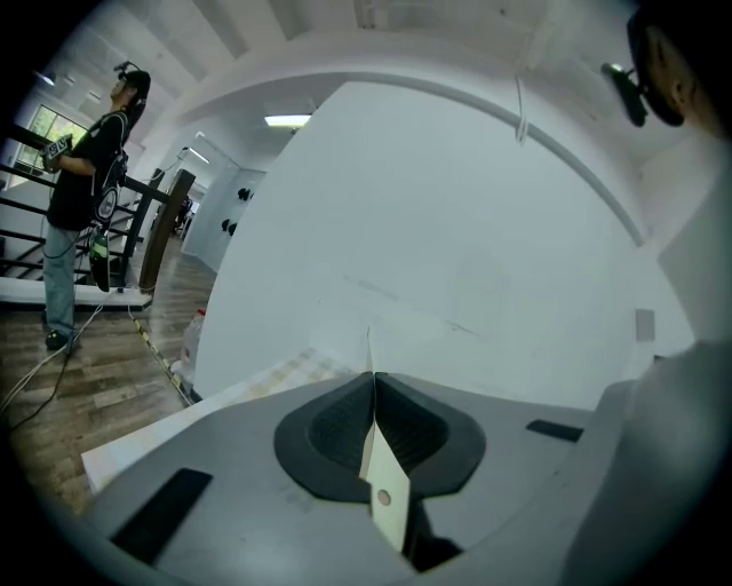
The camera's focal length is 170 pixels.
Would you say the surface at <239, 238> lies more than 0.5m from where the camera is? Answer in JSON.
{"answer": true}
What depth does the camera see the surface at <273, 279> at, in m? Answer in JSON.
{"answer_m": 0.607}
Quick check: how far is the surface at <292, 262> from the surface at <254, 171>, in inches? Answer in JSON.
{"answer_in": 161.1}
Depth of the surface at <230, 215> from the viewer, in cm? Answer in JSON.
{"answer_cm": 290.8}
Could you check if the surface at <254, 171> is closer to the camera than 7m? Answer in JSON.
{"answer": true}
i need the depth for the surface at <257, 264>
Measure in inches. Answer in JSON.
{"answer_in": 24.4}
